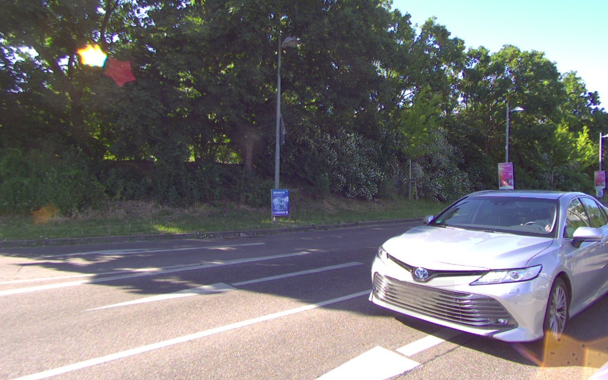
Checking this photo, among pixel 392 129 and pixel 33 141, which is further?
pixel 392 129

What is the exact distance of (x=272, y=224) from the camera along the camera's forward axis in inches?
508

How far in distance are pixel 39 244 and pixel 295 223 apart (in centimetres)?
735

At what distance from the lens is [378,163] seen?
2316 cm

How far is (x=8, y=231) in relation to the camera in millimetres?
9395

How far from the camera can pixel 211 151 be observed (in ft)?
66.0

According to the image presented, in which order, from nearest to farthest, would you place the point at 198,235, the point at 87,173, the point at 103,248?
the point at 103,248
the point at 198,235
the point at 87,173

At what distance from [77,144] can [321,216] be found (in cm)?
1003

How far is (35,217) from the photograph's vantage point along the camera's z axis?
11.3 m

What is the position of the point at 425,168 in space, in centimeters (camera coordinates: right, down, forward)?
(804, -140, 2660)

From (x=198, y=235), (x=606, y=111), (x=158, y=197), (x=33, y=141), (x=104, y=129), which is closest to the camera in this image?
(x=198, y=235)

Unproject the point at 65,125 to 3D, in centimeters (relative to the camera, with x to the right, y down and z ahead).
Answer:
(-911, -235, 1465)

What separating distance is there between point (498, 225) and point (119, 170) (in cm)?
1226

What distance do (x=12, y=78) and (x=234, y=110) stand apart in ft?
26.1

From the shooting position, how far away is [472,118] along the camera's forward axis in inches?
1242

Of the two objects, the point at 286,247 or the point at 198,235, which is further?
the point at 198,235

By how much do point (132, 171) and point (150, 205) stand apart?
171 centimetres

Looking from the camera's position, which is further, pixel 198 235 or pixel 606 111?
pixel 606 111

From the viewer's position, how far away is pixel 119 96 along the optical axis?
1144cm

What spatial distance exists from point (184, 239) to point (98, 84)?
17.4ft

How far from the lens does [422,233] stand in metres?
4.67

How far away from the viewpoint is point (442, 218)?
5422mm

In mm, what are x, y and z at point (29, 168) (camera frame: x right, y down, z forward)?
(-8739, -656, 12166)
